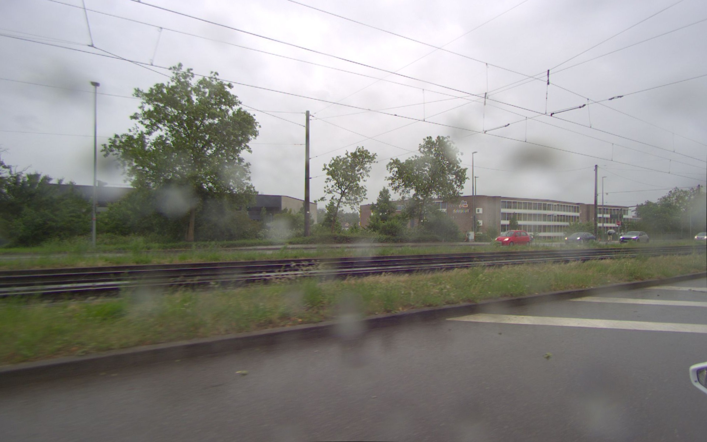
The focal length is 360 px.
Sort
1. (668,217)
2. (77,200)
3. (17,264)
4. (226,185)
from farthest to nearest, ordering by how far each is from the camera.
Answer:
(668,217) > (77,200) > (226,185) > (17,264)

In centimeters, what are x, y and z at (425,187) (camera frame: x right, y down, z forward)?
(716, -354, 3724)

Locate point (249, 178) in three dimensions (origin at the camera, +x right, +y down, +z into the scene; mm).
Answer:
(-8528, -3477, 28937)

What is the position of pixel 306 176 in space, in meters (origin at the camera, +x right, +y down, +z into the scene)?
(-4.49, -4.10, 33.12)

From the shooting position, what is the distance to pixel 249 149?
92.1 feet

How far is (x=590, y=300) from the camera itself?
24.5 feet

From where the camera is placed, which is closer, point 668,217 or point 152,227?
point 152,227

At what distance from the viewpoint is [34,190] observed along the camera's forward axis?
29.3m

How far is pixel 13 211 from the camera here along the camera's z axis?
29549 mm

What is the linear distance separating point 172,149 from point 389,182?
21.8 meters

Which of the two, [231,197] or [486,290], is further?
[231,197]

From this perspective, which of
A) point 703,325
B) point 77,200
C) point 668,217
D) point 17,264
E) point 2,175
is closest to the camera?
point 703,325

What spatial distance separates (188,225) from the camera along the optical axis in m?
29.1

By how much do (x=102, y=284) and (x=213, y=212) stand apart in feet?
78.2

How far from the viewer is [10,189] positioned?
2843cm

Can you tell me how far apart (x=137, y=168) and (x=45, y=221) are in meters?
11.0

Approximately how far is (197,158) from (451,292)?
25270 millimetres

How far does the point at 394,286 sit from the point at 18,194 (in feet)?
120

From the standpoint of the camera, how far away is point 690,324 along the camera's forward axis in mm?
5612

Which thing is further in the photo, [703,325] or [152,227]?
[152,227]

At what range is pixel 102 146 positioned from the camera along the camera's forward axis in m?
25.6

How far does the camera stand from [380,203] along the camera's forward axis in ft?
160

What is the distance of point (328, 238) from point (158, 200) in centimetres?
1411
